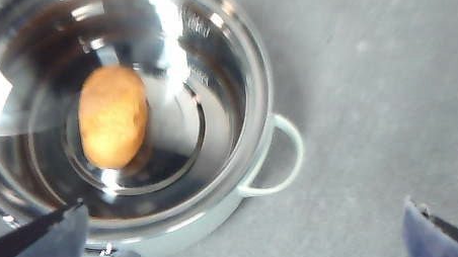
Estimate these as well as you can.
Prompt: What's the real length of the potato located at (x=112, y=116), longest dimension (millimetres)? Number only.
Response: 90

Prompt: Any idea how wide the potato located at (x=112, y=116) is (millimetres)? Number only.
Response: 56

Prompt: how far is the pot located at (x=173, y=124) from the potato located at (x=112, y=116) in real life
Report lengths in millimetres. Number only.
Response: 103

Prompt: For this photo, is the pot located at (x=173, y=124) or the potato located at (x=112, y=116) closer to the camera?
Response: potato

